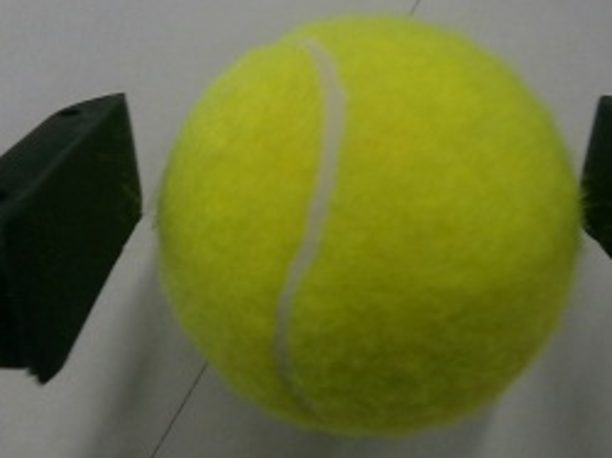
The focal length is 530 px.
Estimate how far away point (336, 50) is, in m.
0.067
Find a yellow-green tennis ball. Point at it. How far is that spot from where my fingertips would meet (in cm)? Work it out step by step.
Where the fingertips would meet: pixel (348, 145), depth ≈ 10.8 cm
Yellow-green tennis ball: pixel (365, 219), depth ≈ 5.8 cm
Ahead = object depth - fingertip depth = 5.8 - 10.8 = -5.0 cm
Right of the fingertips ≈ 0.0 cm
Down from the fingertips ≈ 1.0 cm
Straight-line distance = sqrt(ahead^2 + right^2 + down^2) = sqrt((-5.0)^2 + 0.0^2 + 1.0^2) = 5.1 cm
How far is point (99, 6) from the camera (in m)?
0.135
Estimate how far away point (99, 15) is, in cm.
13.4
